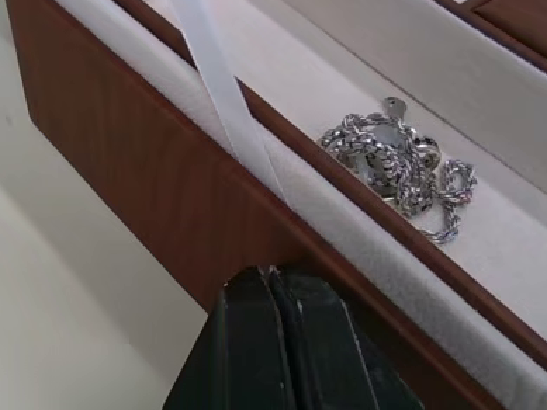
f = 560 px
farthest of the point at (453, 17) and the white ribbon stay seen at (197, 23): point at (453, 17)
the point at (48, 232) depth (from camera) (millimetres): 141
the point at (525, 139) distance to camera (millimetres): 141
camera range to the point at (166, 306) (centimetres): 13.5
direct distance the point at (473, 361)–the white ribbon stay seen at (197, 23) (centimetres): 6.8
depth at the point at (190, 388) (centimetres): 6.6
